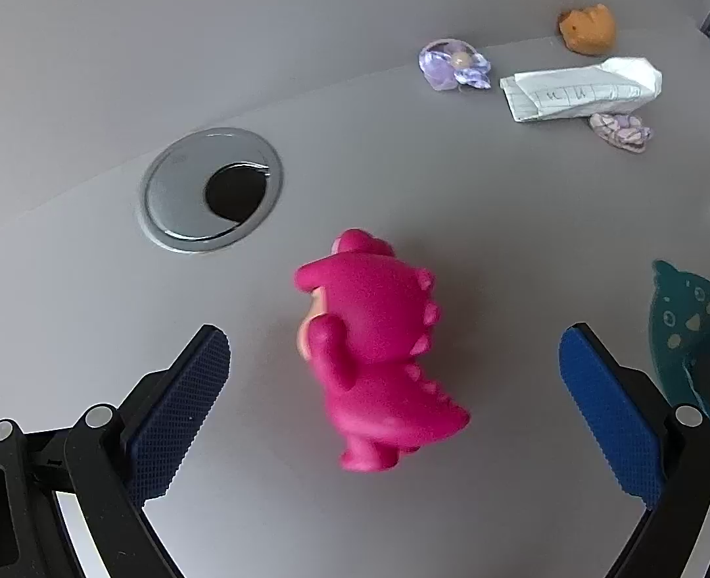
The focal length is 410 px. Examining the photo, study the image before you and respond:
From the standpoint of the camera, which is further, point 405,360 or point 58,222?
point 58,222

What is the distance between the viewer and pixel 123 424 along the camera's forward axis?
0.072 meters

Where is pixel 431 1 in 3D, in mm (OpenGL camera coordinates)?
(32, 130, -149)

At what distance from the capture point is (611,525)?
10.2 cm

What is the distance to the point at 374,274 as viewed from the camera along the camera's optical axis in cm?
9.8

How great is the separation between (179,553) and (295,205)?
128 millimetres

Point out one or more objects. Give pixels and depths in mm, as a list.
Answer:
- pink dinosaur toy [378, 353]: 95 mm

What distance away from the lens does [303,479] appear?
0.363 feet

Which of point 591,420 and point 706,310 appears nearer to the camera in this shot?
point 591,420

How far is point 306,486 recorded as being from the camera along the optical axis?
110mm

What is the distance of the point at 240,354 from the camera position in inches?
4.88

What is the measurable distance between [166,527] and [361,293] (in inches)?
3.92

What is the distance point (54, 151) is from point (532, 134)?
0.679 ft

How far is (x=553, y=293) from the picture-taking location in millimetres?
134

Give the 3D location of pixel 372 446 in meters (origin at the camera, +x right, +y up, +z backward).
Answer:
(0.004, -0.039, -0.095)

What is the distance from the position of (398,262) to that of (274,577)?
0.339 feet

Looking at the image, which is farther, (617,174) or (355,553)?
(617,174)

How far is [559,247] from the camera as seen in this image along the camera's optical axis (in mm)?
141
